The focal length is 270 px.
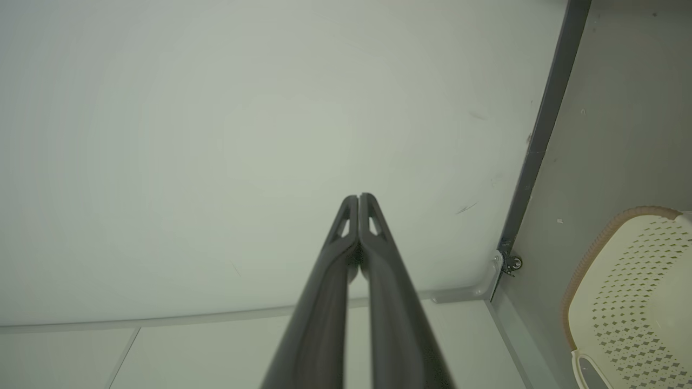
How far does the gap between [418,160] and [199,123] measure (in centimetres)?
47.1

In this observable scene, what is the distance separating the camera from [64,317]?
0.880 metres

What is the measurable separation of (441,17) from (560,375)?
87.3 cm

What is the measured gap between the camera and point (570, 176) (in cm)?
55.5

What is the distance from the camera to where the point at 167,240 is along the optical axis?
707 mm

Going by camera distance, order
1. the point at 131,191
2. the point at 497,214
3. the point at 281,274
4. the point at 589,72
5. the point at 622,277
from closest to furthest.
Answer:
the point at 622,277
the point at 589,72
the point at 131,191
the point at 497,214
the point at 281,274

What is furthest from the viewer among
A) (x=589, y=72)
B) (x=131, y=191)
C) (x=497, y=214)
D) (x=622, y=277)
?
(x=497, y=214)

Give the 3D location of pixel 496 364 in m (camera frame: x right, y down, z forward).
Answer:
(0.409, 0.469, 0.702)

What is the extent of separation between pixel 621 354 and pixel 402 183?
476 mm

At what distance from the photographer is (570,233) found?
1.882ft

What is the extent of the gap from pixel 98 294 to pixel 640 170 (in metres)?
1.373

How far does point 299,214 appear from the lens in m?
0.682

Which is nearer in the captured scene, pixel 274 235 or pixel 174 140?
pixel 174 140

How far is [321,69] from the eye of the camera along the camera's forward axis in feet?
1.592

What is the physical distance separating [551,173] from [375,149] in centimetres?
41.5

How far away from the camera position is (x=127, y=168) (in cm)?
57.4

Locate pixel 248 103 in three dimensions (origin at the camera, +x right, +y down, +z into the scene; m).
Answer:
(-0.184, -0.169, 0.511)

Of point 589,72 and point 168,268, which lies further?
point 168,268

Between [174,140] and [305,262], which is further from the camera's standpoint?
[305,262]

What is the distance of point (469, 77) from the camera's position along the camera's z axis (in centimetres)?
51.2

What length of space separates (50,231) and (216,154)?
0.536 metres

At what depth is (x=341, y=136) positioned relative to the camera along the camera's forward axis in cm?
56.6

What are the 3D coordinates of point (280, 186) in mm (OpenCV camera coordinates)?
(-150, -11, 628)
